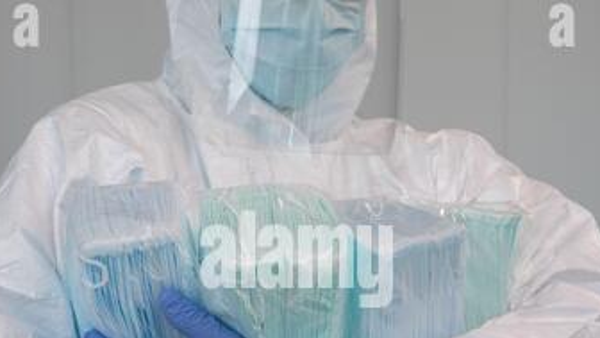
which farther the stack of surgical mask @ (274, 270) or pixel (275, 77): Pixel (275, 77)
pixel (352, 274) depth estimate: 107.6 centimetres
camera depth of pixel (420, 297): 110.8 centimetres
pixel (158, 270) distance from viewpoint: 107.1 centimetres
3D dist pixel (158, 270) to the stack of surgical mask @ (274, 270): 8.9 centimetres
